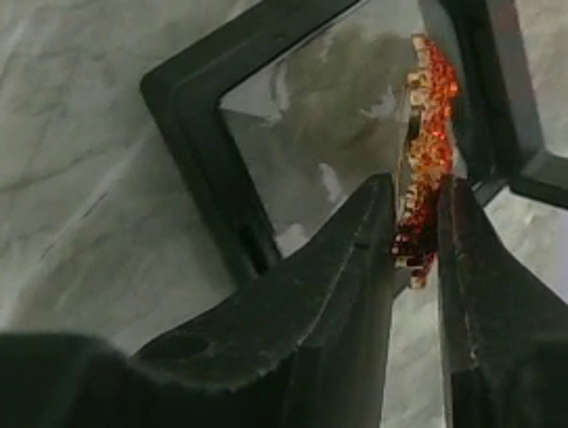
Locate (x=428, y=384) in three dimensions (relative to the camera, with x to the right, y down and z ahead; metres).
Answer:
(0.037, 0.043, 0.212)

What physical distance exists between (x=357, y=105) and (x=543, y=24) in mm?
66

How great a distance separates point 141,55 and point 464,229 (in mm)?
58

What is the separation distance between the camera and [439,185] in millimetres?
144

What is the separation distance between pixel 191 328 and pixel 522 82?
114 millimetres

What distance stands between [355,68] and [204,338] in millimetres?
91

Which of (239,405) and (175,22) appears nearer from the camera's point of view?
(239,405)

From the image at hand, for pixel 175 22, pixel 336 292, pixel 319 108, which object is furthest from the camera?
pixel 319 108

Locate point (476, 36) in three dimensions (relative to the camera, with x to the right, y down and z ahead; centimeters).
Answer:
(4.0, -3.7, 16.8)

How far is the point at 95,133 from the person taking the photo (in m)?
0.133

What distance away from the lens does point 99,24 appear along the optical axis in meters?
0.127

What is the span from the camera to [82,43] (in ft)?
0.416

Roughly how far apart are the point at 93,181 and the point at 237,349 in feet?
0.213

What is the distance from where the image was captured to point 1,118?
124 millimetres

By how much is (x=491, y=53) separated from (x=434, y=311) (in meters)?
0.068

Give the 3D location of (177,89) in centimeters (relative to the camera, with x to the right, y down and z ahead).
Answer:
(-1.6, -1.9, 13.1)

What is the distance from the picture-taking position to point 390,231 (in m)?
0.143

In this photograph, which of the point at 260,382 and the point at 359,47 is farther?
the point at 359,47

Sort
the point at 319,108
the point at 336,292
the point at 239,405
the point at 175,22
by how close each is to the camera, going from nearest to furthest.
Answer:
the point at 239,405
the point at 336,292
the point at 175,22
the point at 319,108

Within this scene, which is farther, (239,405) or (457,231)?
(457,231)

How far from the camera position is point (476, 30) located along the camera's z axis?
0.547 feet

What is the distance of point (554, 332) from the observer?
0.264ft

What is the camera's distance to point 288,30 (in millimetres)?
139
